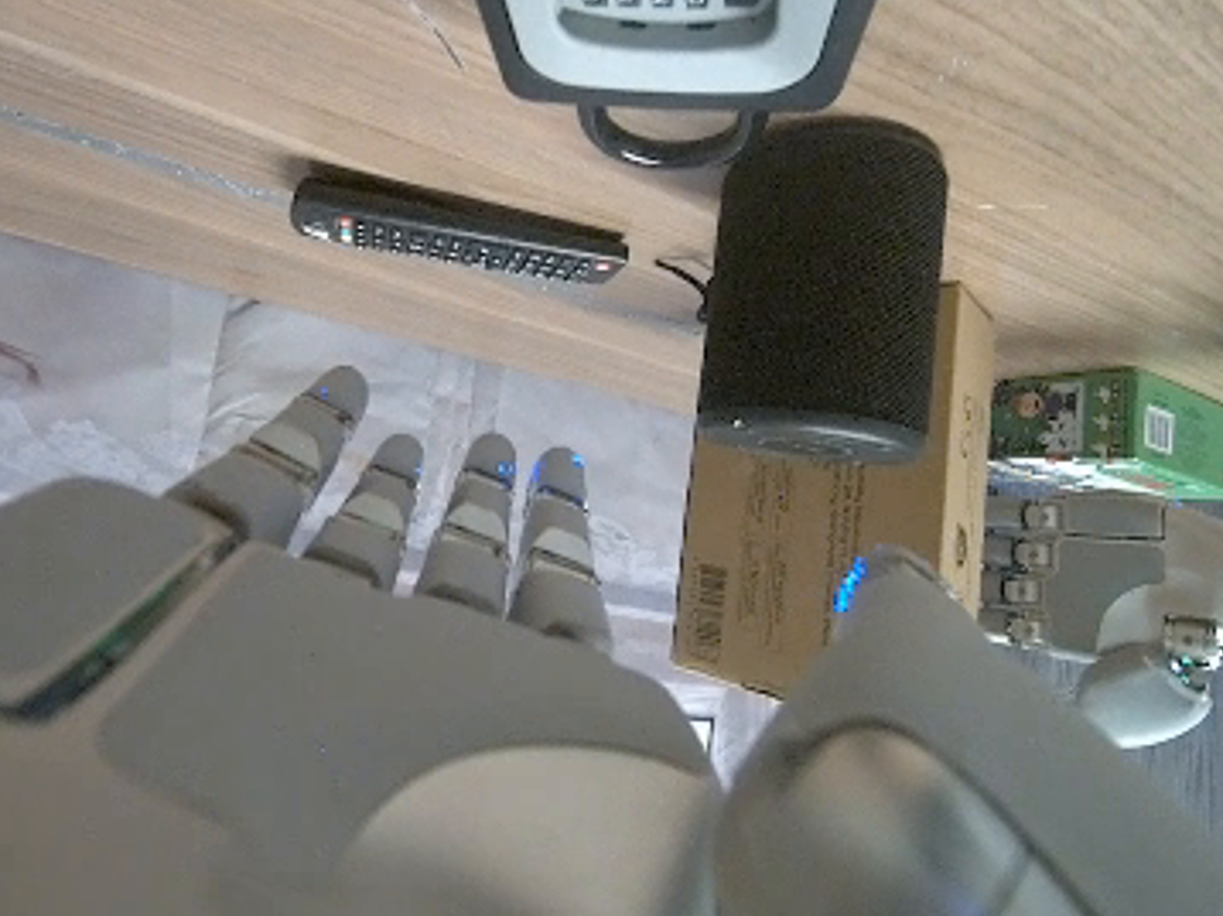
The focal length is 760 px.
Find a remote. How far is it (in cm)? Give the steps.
Pixel: (360, 210)
Opposite edges: (296, 201), (626, 256)
Apparent size = √((626 − 296)² + (256 − 201)²) = 335 px
Real size ≈ 16.5 cm
Distance = focal length × real size / apparent size = 760 × 16.5 / 335 = 37.4 cm
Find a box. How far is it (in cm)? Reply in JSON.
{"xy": [790, 514], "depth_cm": 41.5}
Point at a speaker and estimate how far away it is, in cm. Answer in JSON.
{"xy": [814, 391], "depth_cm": 25.2}
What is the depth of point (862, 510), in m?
0.389
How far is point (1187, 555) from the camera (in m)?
0.399
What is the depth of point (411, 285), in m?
0.544
